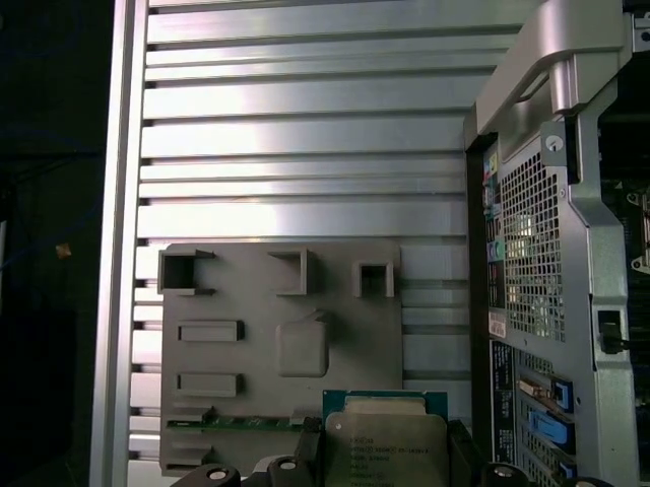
Which one is closer up, the point at x=75, y=204 or the cpu at x=385, y=446? Tell me briefly.
=> Pretty sure it's the cpu at x=385, y=446.
Is the point at x=60, y=270 less than 30 inches out from the lens? Reply YES or NO.
=> NO.
Tell me the distance between the point at x=397, y=114 and the cpu at x=385, y=446. Report lengths in inches. Tell me briefly.
=> Straight line: 12.4 inches.
What's the depth to the point at x=428, y=186 (inches)? Tell me briefly.
=> 14.4 inches.
Compute the depth of the point at x=221, y=133 in camera coordinates. Report lengths in inches. Tell me briefly.
=> 15.3 inches from the camera.
Out of the point at x=612, y=218 and the point at x=196, y=389, which one is the farther away? Tell me briefly.
=> The point at x=196, y=389, by depth.
What's the range from the camera to the point at x=397, y=114 (inches)? Tell me briefly.
=> Roughly 14.7 inches from the viewpoint.
